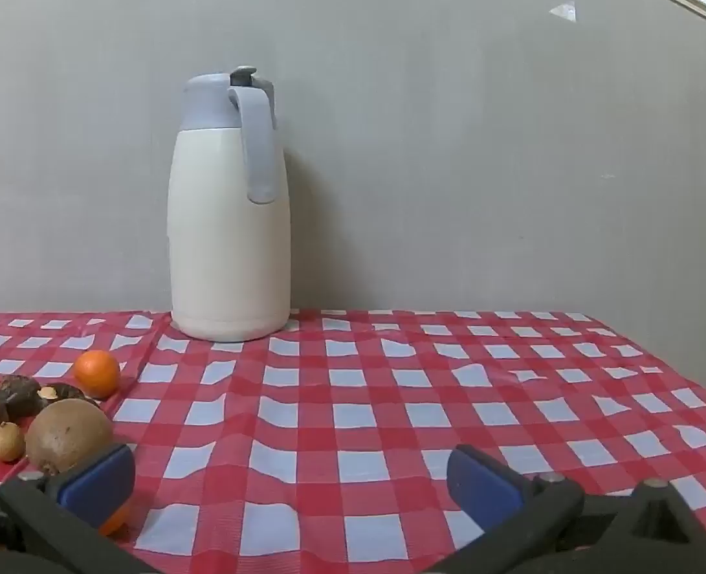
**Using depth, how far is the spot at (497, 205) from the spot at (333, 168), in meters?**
~0.216 meters

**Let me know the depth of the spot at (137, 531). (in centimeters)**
~20.8 centimeters

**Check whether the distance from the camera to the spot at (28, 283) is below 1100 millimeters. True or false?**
true

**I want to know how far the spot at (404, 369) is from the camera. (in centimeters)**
~42.9 centimeters

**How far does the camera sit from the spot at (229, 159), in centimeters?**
~42.5 centimeters

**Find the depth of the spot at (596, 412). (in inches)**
~14.1 inches

